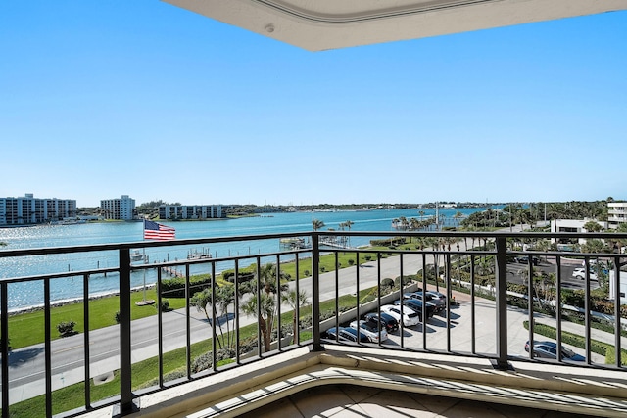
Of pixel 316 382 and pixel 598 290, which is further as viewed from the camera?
pixel 598 290

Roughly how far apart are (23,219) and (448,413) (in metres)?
18.5

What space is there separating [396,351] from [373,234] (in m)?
0.84

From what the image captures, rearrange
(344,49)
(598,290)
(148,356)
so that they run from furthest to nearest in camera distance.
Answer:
(598,290) > (148,356) > (344,49)

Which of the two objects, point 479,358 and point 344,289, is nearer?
point 479,358

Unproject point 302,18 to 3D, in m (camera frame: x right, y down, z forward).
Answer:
(-0.07, -1.16, 1.89)

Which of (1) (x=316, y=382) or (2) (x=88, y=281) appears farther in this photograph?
(1) (x=316, y=382)

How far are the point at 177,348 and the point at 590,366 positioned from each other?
2297cm

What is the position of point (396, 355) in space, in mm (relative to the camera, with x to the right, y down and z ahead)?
(563, 999, 2125)

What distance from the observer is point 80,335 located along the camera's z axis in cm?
2461

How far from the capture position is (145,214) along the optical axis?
24609mm

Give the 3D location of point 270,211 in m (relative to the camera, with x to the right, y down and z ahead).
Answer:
(-4.65, 0.32, 34.12)

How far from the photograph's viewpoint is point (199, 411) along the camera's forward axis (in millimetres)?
1669

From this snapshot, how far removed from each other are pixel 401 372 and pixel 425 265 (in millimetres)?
705

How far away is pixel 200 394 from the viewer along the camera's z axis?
173 cm

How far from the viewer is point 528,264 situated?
1.98 meters

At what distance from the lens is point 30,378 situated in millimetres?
17578

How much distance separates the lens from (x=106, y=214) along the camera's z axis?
82.3 feet

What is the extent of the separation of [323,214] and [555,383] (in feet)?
168

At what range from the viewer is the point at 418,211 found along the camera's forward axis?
3656 cm

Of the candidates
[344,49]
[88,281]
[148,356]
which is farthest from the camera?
[148,356]

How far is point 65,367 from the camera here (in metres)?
17.9

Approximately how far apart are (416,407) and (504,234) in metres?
1.13
